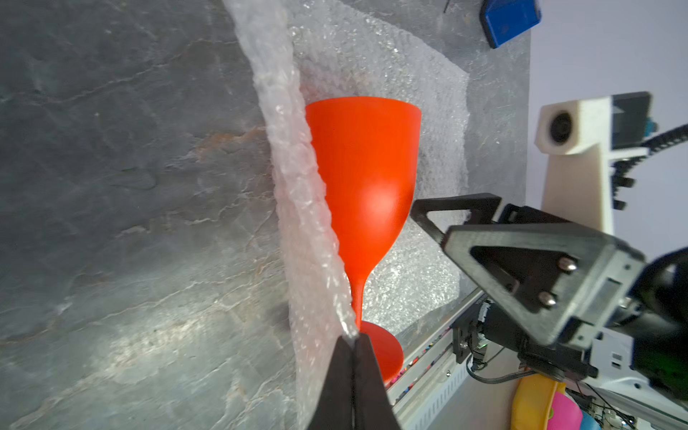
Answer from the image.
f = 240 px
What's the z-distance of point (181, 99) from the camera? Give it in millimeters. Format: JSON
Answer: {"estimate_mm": 144}
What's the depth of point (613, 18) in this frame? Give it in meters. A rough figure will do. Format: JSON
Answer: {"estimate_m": 0.45}
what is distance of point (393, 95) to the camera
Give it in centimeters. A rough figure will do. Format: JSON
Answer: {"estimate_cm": 26}
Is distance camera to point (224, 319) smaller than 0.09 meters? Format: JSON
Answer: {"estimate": false}
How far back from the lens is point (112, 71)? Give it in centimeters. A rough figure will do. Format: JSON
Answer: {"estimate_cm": 12}
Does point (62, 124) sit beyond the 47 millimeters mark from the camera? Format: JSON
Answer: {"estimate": true}
